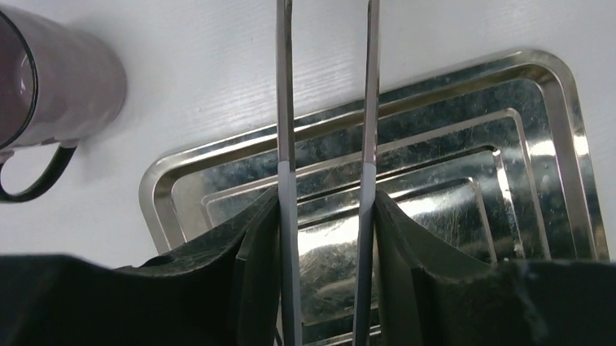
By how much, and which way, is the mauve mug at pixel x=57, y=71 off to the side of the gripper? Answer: left 16.4 centimetres
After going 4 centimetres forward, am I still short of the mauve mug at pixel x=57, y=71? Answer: yes
